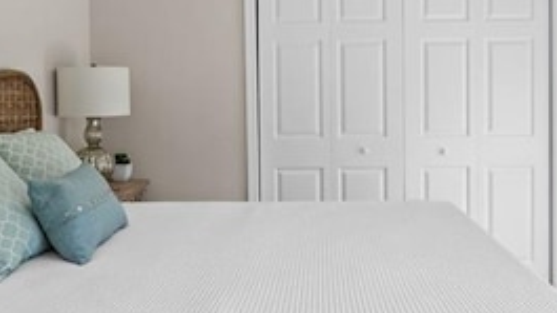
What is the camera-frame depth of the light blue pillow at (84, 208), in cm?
171.6
